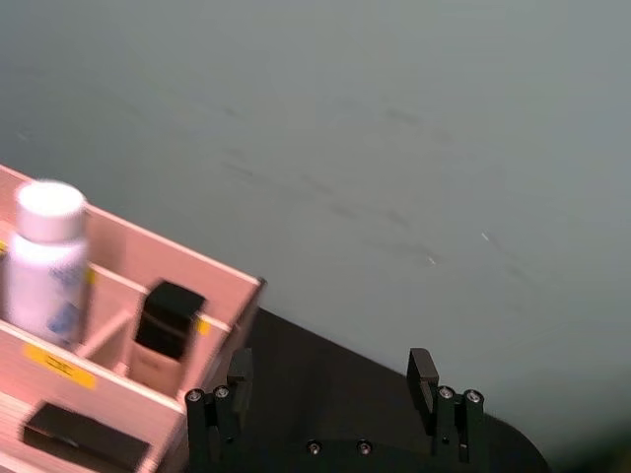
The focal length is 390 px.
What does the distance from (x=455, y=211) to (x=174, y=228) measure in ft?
1.151

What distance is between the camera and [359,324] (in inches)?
19.78

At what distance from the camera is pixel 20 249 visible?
0.756ft

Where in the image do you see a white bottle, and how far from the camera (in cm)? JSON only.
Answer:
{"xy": [43, 261], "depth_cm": 23.2}

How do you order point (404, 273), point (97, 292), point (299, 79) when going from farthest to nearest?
point (404, 273), point (299, 79), point (97, 292)

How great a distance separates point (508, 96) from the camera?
1.209ft

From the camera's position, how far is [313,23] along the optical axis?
1.260 feet

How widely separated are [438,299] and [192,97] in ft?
1.217

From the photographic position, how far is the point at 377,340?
0.506 metres

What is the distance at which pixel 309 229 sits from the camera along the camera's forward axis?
0.468 metres

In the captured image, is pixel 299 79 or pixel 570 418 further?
pixel 570 418

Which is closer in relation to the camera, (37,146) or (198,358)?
(198,358)

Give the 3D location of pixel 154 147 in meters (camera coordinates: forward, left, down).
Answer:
(0.476, 0.195, -0.110)

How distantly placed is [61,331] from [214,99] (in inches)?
11.21

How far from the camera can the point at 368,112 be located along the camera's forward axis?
1.325 ft

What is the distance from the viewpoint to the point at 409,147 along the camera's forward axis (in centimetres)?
40.7

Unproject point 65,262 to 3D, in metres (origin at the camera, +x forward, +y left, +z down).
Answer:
(0.240, 0.154, 0.016)

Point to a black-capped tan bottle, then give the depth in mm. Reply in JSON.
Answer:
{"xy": [162, 334], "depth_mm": 257}

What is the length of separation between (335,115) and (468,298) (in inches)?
10.23
